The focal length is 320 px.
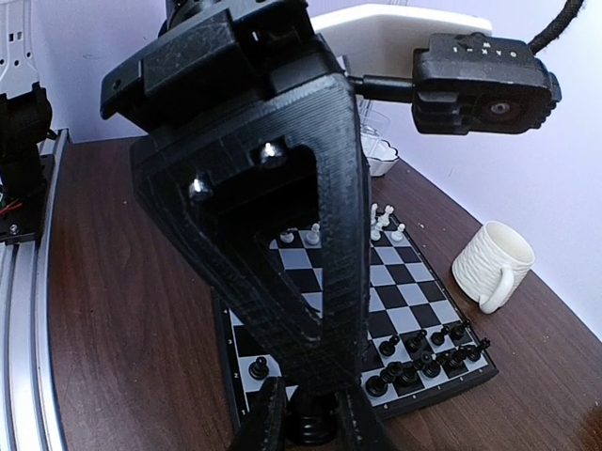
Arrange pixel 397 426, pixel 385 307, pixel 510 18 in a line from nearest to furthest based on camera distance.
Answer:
pixel 397 426 < pixel 385 307 < pixel 510 18

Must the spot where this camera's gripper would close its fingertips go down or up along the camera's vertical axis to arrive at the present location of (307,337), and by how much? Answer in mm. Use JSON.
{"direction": "up", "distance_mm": 25}

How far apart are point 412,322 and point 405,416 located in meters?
0.103

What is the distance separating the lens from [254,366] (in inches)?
9.09

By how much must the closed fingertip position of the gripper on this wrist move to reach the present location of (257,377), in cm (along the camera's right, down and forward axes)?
(-3.9, 6.6, 13.6)

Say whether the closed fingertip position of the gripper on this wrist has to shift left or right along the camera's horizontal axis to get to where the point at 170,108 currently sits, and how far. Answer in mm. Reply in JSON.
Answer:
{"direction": "left", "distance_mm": 36}

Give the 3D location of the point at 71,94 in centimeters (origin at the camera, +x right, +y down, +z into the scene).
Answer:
(-43.3, -23.8, 44.5)

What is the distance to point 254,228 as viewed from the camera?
0.318 feet

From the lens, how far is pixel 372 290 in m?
0.338

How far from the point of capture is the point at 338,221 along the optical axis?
0.241 ft

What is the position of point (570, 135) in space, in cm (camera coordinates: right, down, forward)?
(47.8, -15.8, 42.2)

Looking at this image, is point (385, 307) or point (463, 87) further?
point (385, 307)

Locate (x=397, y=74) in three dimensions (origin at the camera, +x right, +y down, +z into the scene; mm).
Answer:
(35, -57, 109)

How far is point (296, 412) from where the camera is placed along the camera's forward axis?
0.274 feet

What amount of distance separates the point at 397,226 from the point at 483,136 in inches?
12.72

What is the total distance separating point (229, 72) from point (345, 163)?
1.41 inches

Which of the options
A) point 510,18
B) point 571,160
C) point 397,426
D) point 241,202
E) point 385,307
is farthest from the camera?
point 510,18

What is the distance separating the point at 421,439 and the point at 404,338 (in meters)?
0.103

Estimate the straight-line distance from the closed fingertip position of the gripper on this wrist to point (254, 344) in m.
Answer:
0.174

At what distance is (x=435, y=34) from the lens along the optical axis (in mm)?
86

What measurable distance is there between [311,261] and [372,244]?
9.6cm

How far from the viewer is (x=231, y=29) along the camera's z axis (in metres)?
0.064

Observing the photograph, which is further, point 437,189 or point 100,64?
point 437,189

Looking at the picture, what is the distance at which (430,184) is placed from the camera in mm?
662

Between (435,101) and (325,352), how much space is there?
0.081 m

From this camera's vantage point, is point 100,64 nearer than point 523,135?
Yes

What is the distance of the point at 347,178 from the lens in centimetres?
7.2
